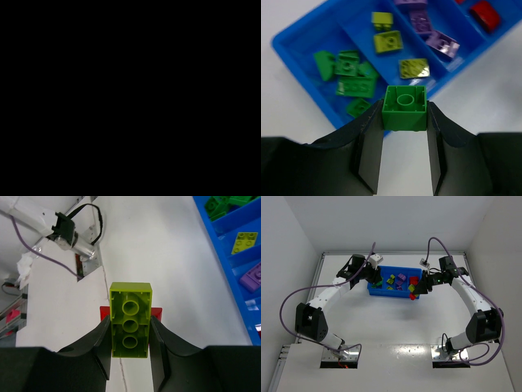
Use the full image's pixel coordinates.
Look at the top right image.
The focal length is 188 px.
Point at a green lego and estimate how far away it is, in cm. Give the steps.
Position in the image: (404, 107)
Edges: (404, 85), (404, 130)
Size in the image = 130 - 85 = 45 px
Actual size ≈ 3.5 cm
Distance = focal length × actual size / size in the image = 188 × 3.5 / 45 = 14.6 cm
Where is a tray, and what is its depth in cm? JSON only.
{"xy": [307, 88], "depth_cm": 24.6}
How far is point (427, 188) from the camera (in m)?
0.327
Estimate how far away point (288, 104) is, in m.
0.319
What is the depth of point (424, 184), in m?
0.328
